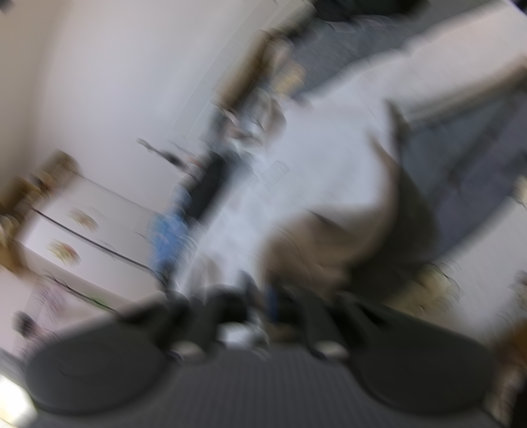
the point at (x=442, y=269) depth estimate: 0.20 meters
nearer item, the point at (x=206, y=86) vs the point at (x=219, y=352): The point at (x=219, y=352)
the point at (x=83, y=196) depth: 2.20 meters
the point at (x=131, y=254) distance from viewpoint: 2.22 meters
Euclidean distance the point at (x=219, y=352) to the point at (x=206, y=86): 2.05 meters
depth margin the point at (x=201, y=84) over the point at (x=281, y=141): 1.17 meters
